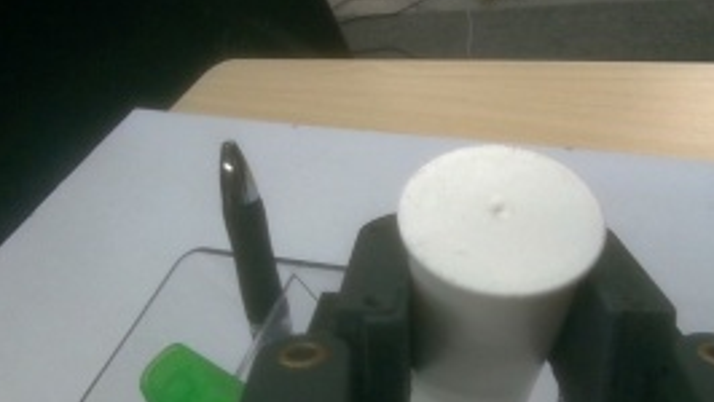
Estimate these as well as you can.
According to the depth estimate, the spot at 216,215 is 0.38 m from the camera.
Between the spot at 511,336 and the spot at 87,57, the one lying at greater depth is the spot at 87,57.
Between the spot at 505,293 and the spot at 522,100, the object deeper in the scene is the spot at 522,100.
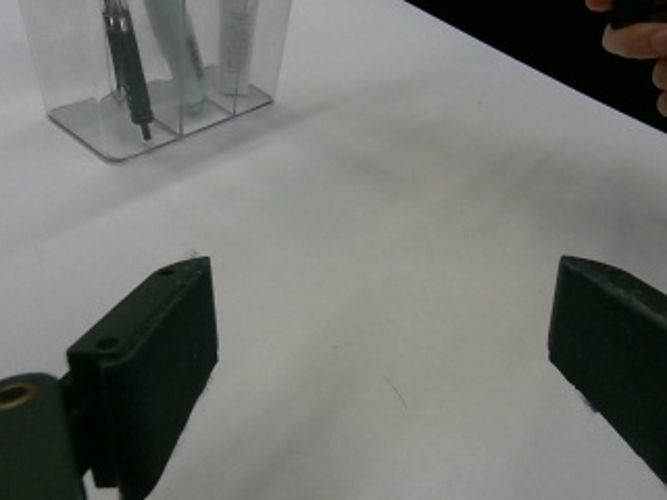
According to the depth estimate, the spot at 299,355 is 0.18 m from the camera.
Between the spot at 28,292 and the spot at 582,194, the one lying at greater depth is the spot at 582,194.
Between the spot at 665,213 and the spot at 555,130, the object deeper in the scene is the spot at 555,130.
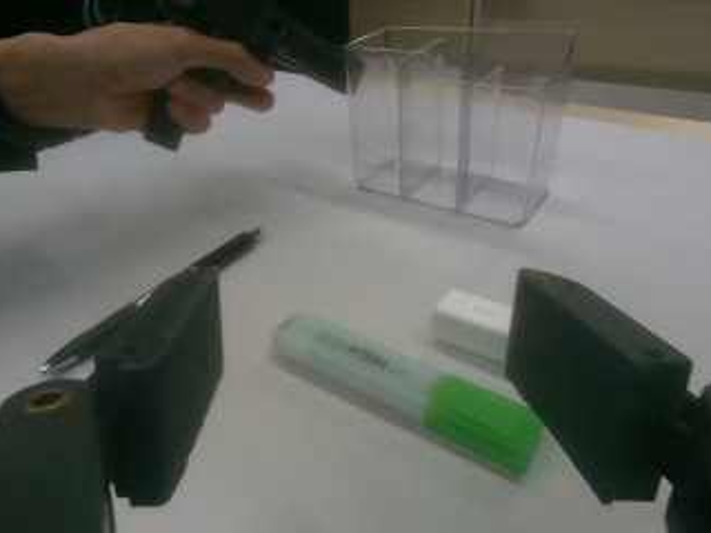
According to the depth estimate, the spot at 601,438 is 0.08 m from the camera.
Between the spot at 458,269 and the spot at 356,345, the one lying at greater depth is the spot at 458,269.
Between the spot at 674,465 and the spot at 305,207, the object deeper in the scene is the spot at 305,207.
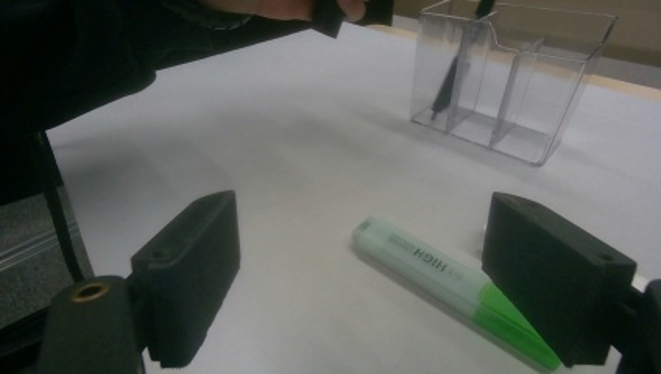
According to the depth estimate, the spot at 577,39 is 0.26 m from the camera.
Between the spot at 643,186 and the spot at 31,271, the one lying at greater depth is the spot at 31,271.
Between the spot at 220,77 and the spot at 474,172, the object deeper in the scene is the spot at 220,77.
